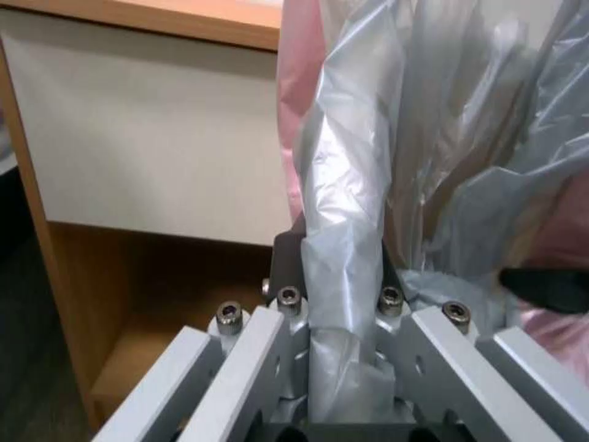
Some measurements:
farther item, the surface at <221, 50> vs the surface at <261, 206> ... surface at <261, 206>
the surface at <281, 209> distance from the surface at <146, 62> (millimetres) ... 148
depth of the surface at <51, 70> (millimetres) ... 243
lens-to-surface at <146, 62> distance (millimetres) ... 241
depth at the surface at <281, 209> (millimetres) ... 296
